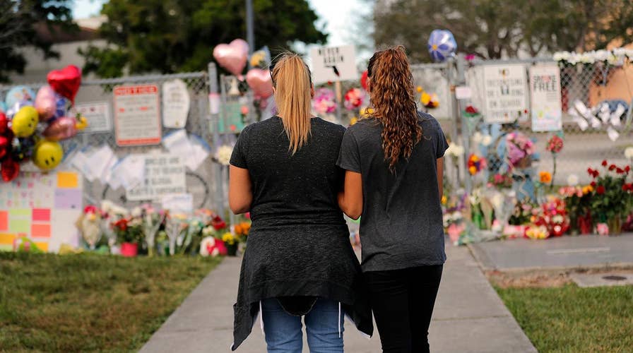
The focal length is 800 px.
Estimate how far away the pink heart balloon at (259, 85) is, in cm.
862.5
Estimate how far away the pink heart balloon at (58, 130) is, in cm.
857.0
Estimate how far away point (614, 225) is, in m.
8.156
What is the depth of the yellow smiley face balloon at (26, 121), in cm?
818.8
